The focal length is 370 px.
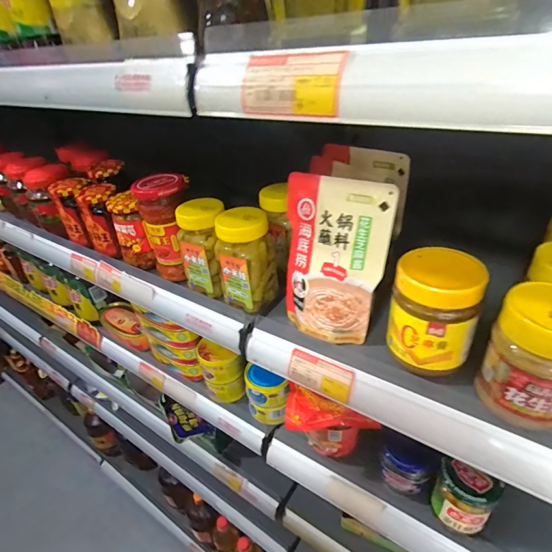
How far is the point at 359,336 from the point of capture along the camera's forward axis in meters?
0.387

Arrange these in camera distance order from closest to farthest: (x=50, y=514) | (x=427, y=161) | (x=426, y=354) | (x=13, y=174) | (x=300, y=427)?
(x=426, y=354), (x=300, y=427), (x=427, y=161), (x=13, y=174), (x=50, y=514)

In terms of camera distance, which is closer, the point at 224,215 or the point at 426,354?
the point at 426,354

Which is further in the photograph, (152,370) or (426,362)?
(152,370)

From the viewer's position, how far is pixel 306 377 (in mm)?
387

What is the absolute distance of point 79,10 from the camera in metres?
0.358

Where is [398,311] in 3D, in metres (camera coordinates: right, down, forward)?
(0.110, 0.032, 0.331)

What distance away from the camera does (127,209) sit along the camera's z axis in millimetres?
494

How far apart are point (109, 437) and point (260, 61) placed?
59.22 inches

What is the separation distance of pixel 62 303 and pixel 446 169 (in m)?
0.829

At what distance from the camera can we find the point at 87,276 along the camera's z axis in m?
0.607

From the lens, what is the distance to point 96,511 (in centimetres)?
148.4

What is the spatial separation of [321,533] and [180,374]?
386mm

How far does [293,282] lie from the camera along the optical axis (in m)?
0.404

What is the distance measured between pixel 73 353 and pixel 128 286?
2.030 feet

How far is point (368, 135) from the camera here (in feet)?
1.723

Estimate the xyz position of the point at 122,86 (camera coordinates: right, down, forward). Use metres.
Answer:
(-0.134, -0.164, 0.321)

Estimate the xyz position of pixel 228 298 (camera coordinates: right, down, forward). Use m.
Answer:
(-0.059, 0.028, 0.456)

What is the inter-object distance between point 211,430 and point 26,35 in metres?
0.693

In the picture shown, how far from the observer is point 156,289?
1.680ft

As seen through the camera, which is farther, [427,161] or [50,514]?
[50,514]

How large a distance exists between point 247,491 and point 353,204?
636mm

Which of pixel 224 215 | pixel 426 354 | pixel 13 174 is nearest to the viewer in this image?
pixel 426 354
